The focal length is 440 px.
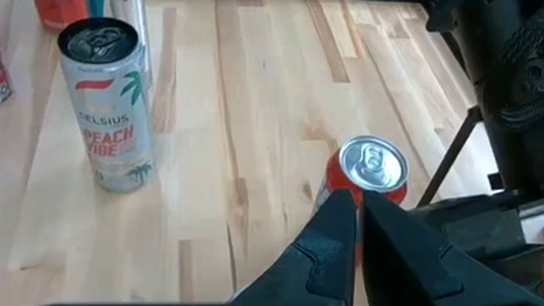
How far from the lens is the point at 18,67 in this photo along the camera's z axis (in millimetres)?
526

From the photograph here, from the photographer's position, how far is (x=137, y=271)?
15.27 inches

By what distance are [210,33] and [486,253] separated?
0.499m

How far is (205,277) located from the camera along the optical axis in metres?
0.390

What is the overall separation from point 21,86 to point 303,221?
13.38 inches

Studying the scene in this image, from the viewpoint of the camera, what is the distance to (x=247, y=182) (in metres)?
0.458

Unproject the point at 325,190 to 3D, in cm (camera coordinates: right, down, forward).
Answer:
(4.3, 2.9, 34.6)

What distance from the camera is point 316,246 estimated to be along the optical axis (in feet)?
0.243

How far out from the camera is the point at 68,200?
42.4cm

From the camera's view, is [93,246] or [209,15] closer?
[93,246]

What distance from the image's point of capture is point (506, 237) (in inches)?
7.63

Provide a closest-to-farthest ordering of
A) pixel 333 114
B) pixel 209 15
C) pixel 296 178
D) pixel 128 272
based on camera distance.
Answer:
pixel 128 272
pixel 296 178
pixel 333 114
pixel 209 15

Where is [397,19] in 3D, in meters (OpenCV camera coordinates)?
(0.204, -0.216, 0.692)

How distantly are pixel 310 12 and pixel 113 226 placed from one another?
429 mm

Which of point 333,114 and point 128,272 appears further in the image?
point 333,114

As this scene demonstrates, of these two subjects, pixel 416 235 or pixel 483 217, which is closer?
pixel 416 235

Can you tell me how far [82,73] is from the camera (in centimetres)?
32.6

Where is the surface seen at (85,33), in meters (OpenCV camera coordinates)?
(-0.136, -0.088, 0.340)

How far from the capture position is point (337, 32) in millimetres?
649

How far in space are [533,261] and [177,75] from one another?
446 mm

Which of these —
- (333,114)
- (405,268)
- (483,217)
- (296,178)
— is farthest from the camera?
(333,114)

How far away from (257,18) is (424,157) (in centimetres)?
31.7

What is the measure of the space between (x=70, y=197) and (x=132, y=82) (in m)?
0.146
